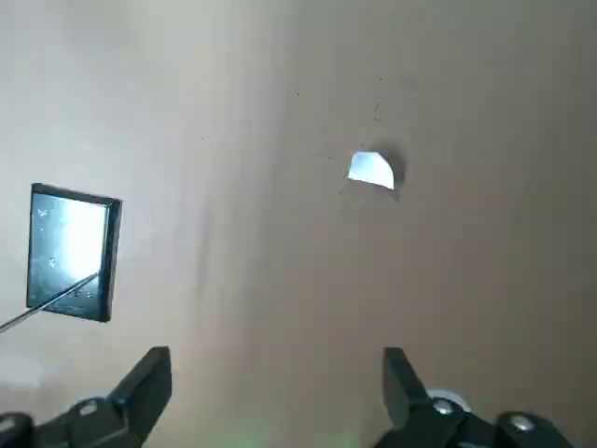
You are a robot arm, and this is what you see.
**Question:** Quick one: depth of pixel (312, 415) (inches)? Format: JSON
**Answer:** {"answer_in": 25}

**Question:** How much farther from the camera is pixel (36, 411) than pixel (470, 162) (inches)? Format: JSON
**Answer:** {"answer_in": 4}

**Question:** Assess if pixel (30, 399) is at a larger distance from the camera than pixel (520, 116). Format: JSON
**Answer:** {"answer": true}

